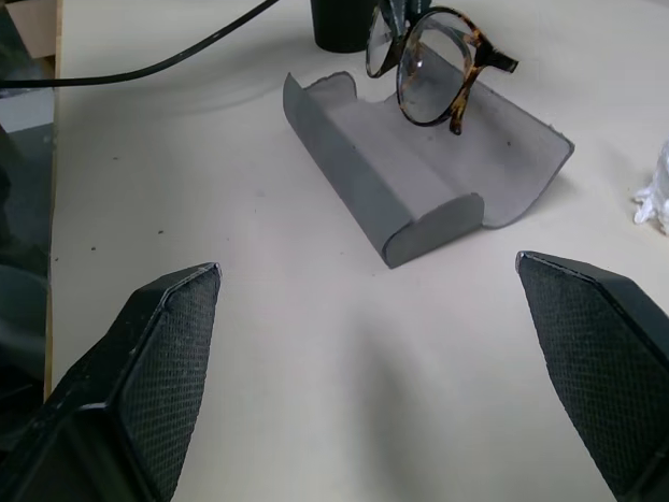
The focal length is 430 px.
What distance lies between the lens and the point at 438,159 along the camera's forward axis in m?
0.272

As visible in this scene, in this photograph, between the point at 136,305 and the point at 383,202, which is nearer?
the point at 136,305

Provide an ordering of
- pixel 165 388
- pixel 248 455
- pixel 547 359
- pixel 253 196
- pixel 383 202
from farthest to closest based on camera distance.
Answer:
1. pixel 253 196
2. pixel 383 202
3. pixel 248 455
4. pixel 547 359
5. pixel 165 388

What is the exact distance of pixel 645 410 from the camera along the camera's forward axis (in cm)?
6.2

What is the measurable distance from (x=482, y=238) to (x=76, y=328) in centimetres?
20.8

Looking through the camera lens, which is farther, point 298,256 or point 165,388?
point 298,256

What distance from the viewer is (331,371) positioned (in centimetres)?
17.9

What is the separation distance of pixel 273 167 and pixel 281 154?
0.046ft

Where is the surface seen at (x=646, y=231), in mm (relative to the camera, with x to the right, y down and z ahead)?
(166, -10, 227)

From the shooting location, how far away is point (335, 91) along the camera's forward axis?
289mm

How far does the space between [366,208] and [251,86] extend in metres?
0.182

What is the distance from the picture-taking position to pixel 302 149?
28.7 centimetres

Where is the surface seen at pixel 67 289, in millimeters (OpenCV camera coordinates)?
(-137, 20, 215)

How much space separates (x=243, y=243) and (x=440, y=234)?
0.341 ft

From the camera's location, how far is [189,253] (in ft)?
0.744

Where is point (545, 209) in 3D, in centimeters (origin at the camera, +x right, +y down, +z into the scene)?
(11.9, -2.4, 24.0)

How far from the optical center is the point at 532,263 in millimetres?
95

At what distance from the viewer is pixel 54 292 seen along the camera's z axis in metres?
0.215

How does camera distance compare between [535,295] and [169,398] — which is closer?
[169,398]

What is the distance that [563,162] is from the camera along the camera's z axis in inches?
8.90

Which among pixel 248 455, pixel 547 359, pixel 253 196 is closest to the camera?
pixel 547 359

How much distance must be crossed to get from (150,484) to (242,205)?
0.201m
